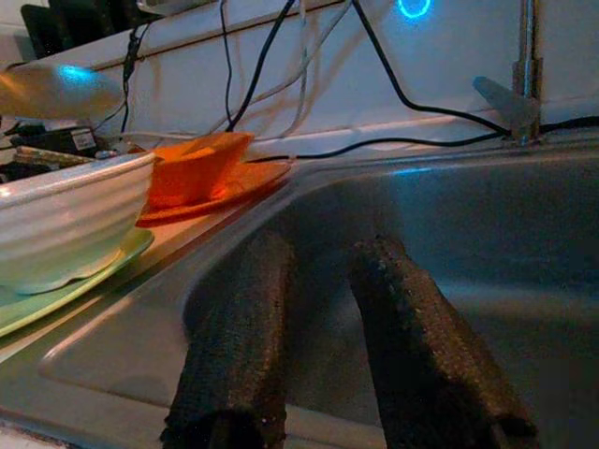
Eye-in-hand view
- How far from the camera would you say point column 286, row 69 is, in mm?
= 551
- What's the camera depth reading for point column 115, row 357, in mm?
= 183
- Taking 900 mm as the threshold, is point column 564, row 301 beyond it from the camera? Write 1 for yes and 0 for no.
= 0
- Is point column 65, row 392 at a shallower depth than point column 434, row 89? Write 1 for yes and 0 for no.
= 1
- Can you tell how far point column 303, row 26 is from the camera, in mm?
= 511
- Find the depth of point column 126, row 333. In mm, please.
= 202
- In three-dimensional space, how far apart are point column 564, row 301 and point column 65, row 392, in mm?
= 466
